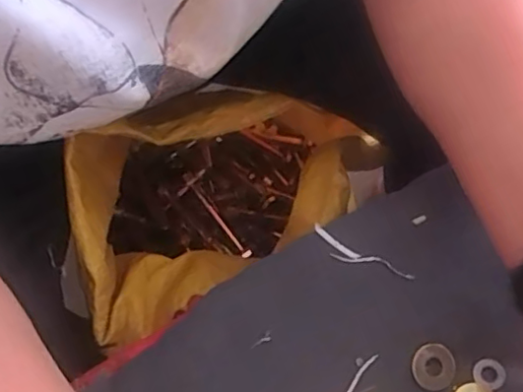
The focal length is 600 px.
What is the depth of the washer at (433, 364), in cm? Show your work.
Endpoints: (433, 342), (433, 391)
True size ≈ 2.7 cm
Size in pixels = 391 - 342 = 49 px
Depth = focal length * true size / size in pixels = 600 * 2.7 / 49 = 33.1 cm
